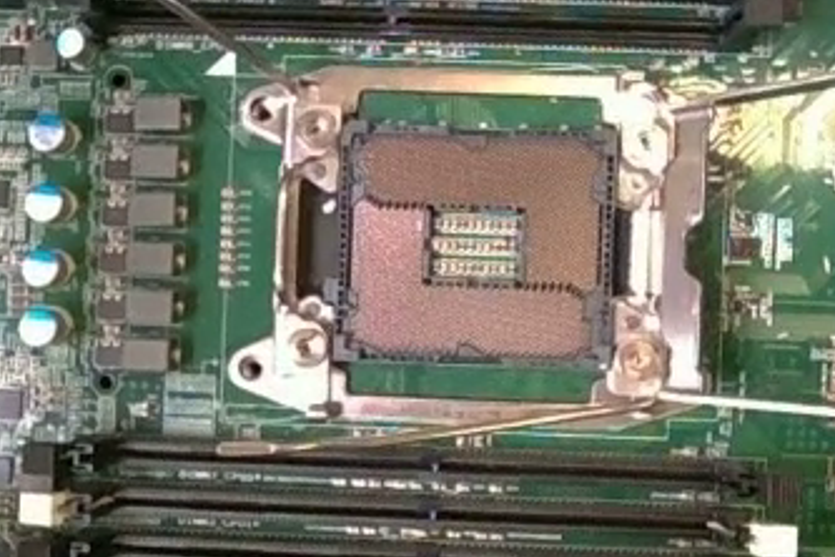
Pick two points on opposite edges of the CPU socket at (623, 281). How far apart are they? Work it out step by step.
Real size ~ 7.3 cm
Edge pixels: (623, 74), (623, 412)
Size in pixels = 412 - 74 = 338 px
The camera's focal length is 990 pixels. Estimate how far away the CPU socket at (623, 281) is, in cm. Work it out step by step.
Depth = focal length * real size / size in pixels = 990 * 7.3 / 338 = 21.4 cm
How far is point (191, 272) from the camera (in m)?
0.216
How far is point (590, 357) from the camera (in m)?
0.210
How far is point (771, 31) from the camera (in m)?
0.214
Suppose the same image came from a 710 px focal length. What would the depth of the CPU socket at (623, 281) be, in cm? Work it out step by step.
Depth = focal length * real size / size in pixels = 710 * 7.3 / 338 = 15.3 cm
